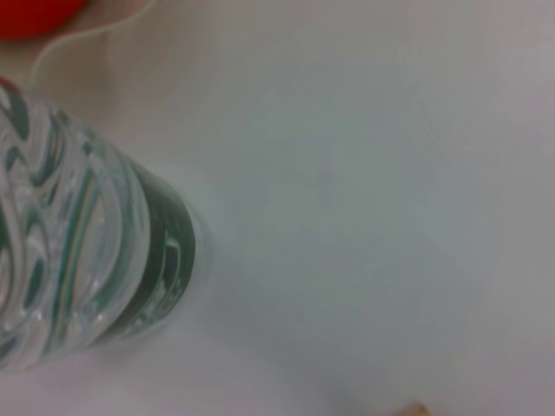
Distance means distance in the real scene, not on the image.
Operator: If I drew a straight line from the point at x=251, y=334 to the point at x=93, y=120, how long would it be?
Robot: My estimate is 10.9 centimetres.
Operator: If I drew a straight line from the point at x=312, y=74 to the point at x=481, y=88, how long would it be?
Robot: My estimate is 6.7 centimetres.
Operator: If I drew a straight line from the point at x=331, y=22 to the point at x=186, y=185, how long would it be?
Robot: My estimate is 9.1 centimetres.
